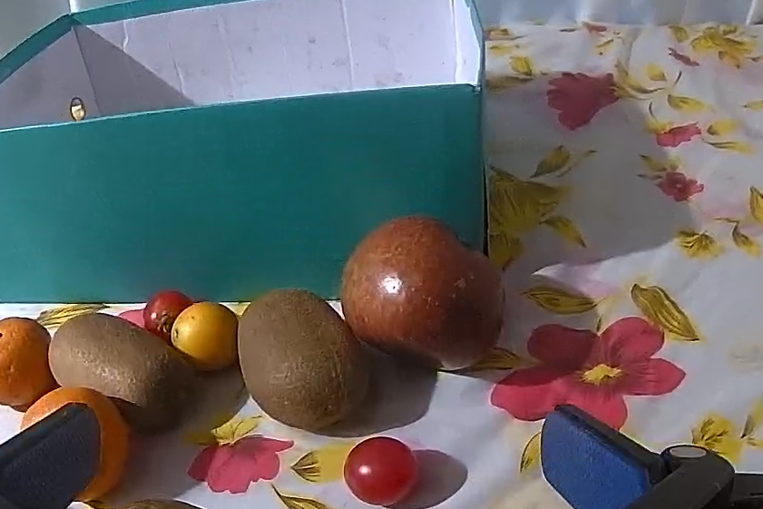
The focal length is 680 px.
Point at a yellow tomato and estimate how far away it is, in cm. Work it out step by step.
Location: (206, 329)
Opposite edges: (202, 370), (205, 301)
Size in the image = √((205 − 202)² + (370 − 301)²) = 69 px
Actual size ≈ 3.0 cm
Depth = focal length × actual size ÷ size in the image = 680 × 3.0 ÷ 69 = 29.6 cm
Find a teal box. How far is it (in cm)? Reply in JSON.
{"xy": [210, 141], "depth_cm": 28.1}
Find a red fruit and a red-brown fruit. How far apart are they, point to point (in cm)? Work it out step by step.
Red fruit: pixel (382, 468), depth ≈ 22.9 cm
Red-brown fruit: pixel (417, 296), depth ≈ 24.8 cm
Offset in the image plane ≈ 6.1 cm
Depth offset = 24.8 − 22.9 = 1.9 cm
Distance = √(offset in the image plane² + depth offset²) = √(6.1² + 1.9²) = 6.4 cm
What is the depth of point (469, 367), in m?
0.282
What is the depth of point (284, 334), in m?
0.265
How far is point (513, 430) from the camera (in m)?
0.253
